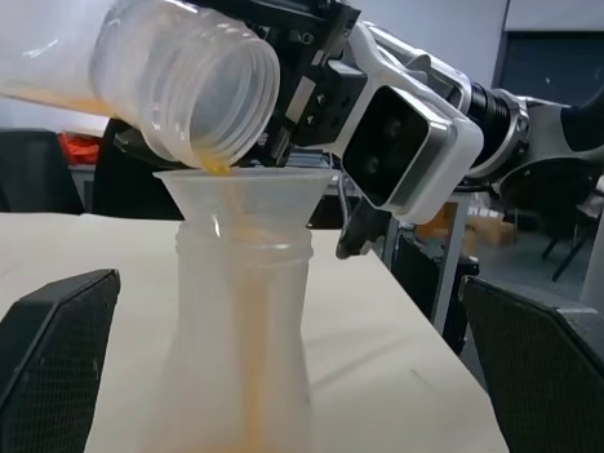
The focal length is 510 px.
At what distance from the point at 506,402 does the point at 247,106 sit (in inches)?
4.37

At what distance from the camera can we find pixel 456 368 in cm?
35.8

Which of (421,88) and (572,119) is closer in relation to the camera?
(421,88)

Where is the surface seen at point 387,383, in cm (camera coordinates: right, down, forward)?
(5.5, 10.2, 32.6)

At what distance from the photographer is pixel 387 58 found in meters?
0.216

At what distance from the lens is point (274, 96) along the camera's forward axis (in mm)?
166

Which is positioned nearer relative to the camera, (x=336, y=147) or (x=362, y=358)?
(x=336, y=147)

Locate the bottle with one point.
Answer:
(239, 372)

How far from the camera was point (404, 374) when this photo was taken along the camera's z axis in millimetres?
341

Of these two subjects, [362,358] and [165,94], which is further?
[362,358]

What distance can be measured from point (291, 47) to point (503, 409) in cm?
13.8

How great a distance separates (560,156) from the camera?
1.107ft

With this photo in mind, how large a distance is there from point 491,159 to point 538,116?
0.044 m

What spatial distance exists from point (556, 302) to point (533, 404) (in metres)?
0.016

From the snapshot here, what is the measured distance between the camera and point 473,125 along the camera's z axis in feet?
0.642

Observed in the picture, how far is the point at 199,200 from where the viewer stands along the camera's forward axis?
0.146 m

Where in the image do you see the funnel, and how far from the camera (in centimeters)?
[236, 200], 14.6 centimeters

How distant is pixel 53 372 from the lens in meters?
0.063

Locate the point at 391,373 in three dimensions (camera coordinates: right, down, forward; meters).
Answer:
(0.060, 0.099, 0.341)
